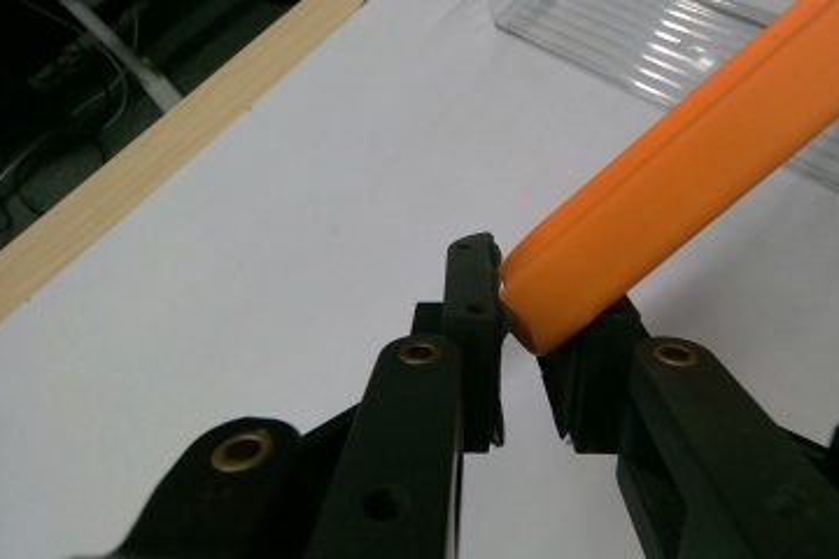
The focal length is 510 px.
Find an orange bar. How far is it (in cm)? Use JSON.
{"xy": [835, 45], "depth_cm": 7.3}
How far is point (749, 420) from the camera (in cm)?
6.2
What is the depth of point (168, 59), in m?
1.57
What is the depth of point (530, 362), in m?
0.25
